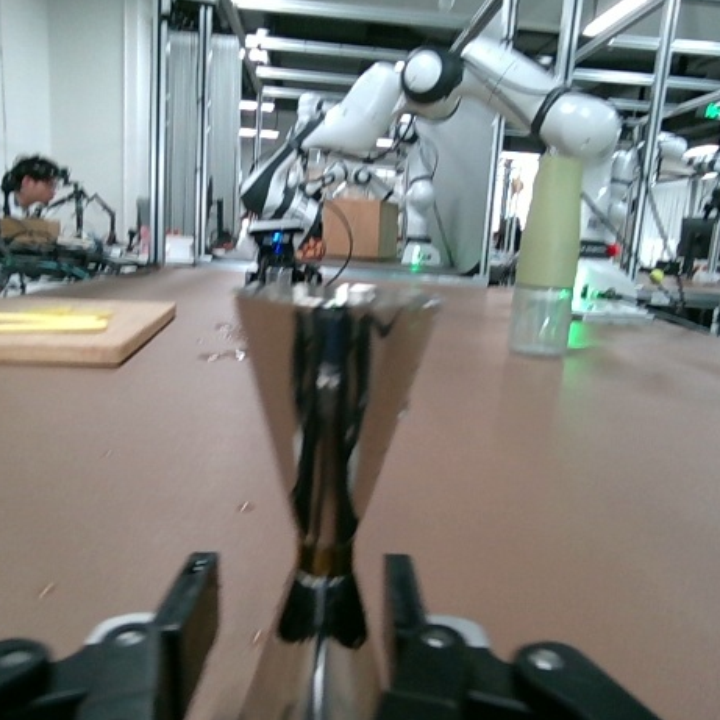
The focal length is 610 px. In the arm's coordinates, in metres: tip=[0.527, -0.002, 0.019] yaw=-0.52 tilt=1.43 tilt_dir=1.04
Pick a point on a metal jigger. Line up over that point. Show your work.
Metal jigger: pixel (335, 350)
Going straight down, the gripper lands at: (296, 689)
Error right in the picture ~ 0.006 m
Error up in the picture ~ -0.035 m (measured in the arm's xy plane; from this camera angle, the point appears above the landing spot)
Picture right, in the arm's axes = (cos(yaw), sin(yaw)) = (cos(-0.52), sin(-0.52)) = (0.868, -0.497)
Picture up, in the arm's axes = (-sin(yaw), cos(yaw)) = (0.497, 0.868)
Move = error right * picture right + error up * picture up = 0.006 * (0.868, -0.497) + (-0.035) * (0.497, 0.868) = (-0.012, -0.033) m
Goal = tip + move = (0.527, -0.002) + (-0.012, -0.033) = (0.515, -0.035) m
Distance to move = sqrt((-0.012)**2 + (-0.033)**2) = 0.035 m
Already lined up (within 0.02 m)? 0.035 >= 0.02, so no
